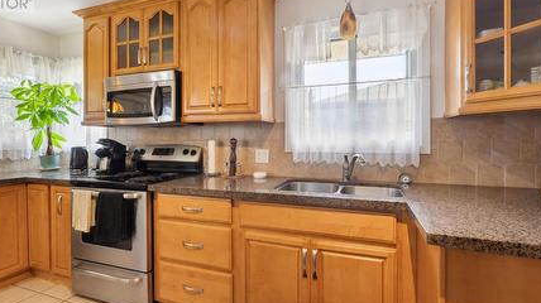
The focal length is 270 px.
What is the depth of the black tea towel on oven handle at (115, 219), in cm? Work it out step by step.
Endpoints: (115, 192), (115, 247)
True size: about 36.4 cm
Apparent size = 247 - 192 = 55 px
Depth = focal length * true size / apparent size = 270 * 36.4 / 55 = 178.7 cm
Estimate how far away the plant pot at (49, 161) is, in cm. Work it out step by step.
Endpoints: (39, 161), (59, 161)
True size: about 19.2 cm
Apparent size = 59 - 39 = 20 px
Depth = focal length * true size / apparent size = 270 * 19.2 / 20 = 259.2 cm
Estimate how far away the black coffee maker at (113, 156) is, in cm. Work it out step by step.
Endpoints: (110, 138), (111, 174)
True size: about 29.8 cm
Apparent size = sqrt((111 - 110)^2 + (174 - 138)^2) = 36 px
Depth = focal length * true size / apparent size = 270 * 29.8 / 36 = 223.5 cm
